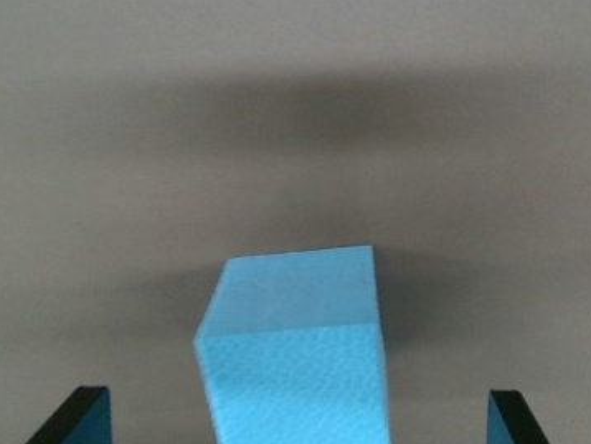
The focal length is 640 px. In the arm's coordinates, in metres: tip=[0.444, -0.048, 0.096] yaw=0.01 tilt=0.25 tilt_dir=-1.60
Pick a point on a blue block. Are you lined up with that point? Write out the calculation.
Blue block: at (297, 385)
Spot straight below the gripper: (309, 323)
Error right in the image ~ -0.004 m
Error up in the image ~ -0.019 m
Image right, in the arm's axes = (cos(yaw), sin(yaw)) = (cos(0.01), sin(0.01)) = (1.000, 0.010)
Image up, in the arm's axes = (-sin(yaw), cos(yaw)) = (-0.010, 1.000)
Move = error right * image right + error up * image up = -0.004 * (1.000, 0.010) + (-0.019) * (-0.010, 1.000) = (-0.004, -0.019) m
Goal = tip + move = (0.444, -0.048) + (-0.004, -0.019) = (0.440, -0.067) m
Distance to move = sqrt((-0.004)**2 + (-0.019)**2) = 0.019 m
Lined up (within 0.02 m)? 0.019 < 0.02, so yes
